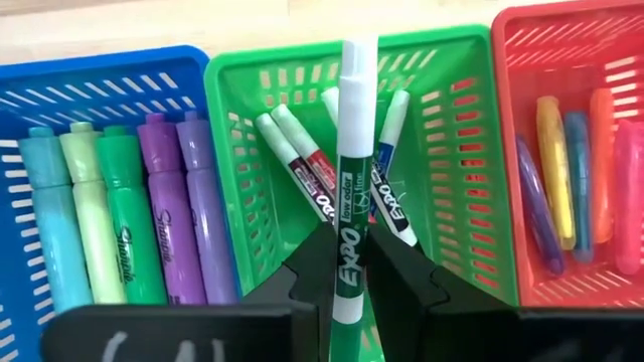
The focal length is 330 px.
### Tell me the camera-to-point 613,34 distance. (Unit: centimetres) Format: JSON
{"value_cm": 15.8}

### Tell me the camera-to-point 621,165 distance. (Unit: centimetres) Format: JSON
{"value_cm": 17.8}

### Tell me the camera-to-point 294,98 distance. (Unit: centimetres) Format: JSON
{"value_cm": 15.5}

